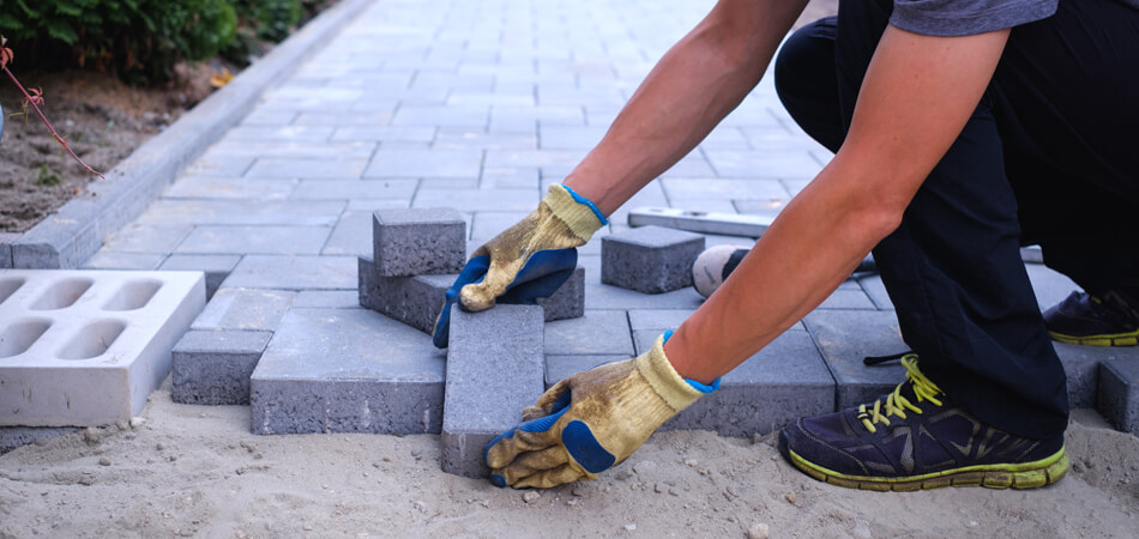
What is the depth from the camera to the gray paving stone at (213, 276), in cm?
293.4
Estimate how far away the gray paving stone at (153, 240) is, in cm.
318.2
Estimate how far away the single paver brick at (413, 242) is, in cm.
236.5
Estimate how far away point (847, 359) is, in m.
2.36
